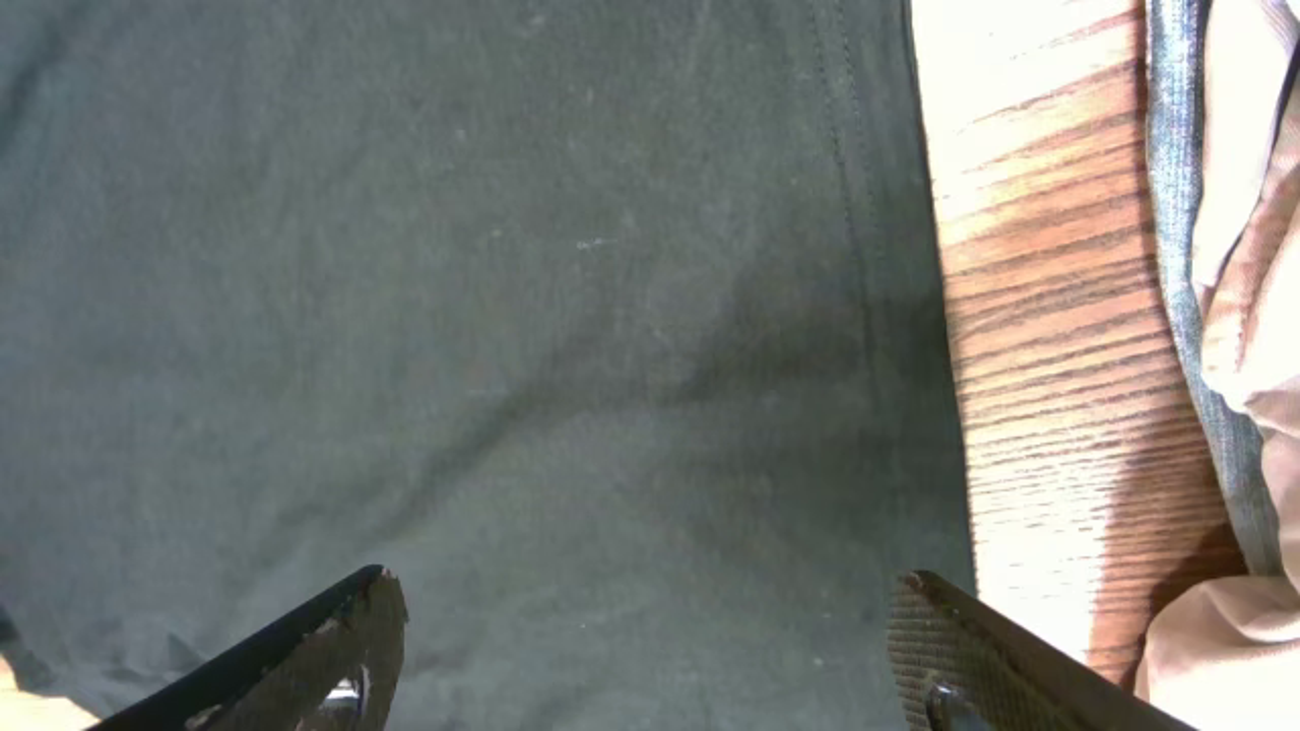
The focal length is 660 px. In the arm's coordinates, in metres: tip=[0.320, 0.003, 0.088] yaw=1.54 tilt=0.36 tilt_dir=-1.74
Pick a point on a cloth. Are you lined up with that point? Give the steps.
Cloth: at (1221, 660)
Going straight down, the gripper lands at: (772, 366)
Error right in the image ≈ 0.097 m
Error up in the image ≈ -0.032 m
Image right, in the arm's axes = (cos(yaw), sin(yaw)) = (cos(1.54), sin(1.54)) = (0.031, 1.000)
Image up, in the arm's axes = (-sin(yaw), cos(yaw)) = (-1.000, 0.031)
Move = error right × image right + error up × image up = 0.097 × (0.031, 1.000) + (-0.032) × (-1.000, 0.031) = (0.035, 0.096) m
New position = tip + move = (0.320, 0.003) + (0.035, 0.096) = (0.355, 0.099) m
Distance to move = √(0.035² + 0.096²) = 0.102 m
Lined up (within 0.02 m)? 0.102 ≥ 0.02, so no
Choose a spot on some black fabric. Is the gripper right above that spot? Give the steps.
Black fabric: at (472, 301)
Going straight down, the gripper lands at: (772, 366)
Error right in the image ≈ -0.098 m
Error up in the image ≈ 0.007 m
Image right, in the arm's axes = (cos(yaw), sin(yaw)) = (cos(1.54), sin(1.54)) = (0.031, 1.000)
Image up, in the arm's axes = (-sin(yaw), cos(yaw)) = (-1.000, 0.031)
Move = error right × image right + error up × image up = -0.098 × (0.031, 1.000) + 0.007 × (-1.000, 0.031) = (-0.010, -0.098) m
New position = tip + move = (0.320, 0.003) + (-0.010, -0.098) = (0.310, -0.095) m
Distance to move = √((-0.010)² + (-0.098)²) = 0.099 m
Lined up (within 0.02 m)? 0.099 ≥ 0.02, so no
